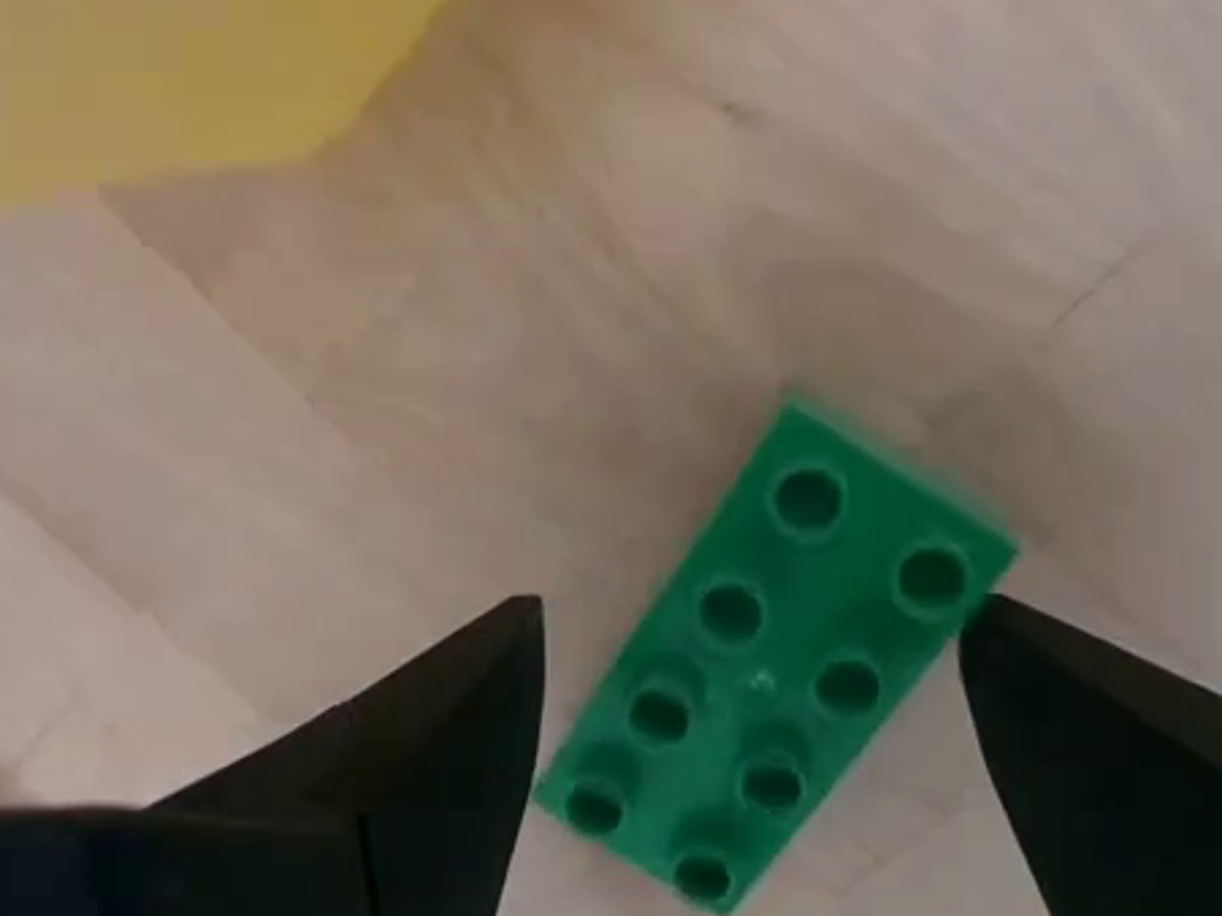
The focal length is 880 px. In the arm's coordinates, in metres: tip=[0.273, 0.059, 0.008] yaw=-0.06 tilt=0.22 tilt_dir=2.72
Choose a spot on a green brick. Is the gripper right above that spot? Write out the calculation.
Green brick: at (773, 684)
Spot straight below the gripper: (748, 628)
Gap right in the image ≈ 0.003 m
Gap up in the image ≈ -0.005 m
Image right, in the arm's axes = (cos(yaw), sin(yaw)) = (cos(-0.06), sin(-0.06)) = (0.998, -0.060)
Image up, in the arm's axes = (-sin(yaw), cos(yaw)) = (0.060, 0.998)
Move = gap right · image right + gap up · image up = 0.003 · (0.998, -0.060) + (-0.005) · (0.060, 0.998) = (0.003, -0.005) m
Target = tip + move = (0.273, 0.059) + (0.003, -0.005) = (0.276, 0.054) m
Length of the move = √(0.003² + (-0.005)²) = 0.006 m
Lined up (within 0.02 m)? 0.006 < 0.02, so yes
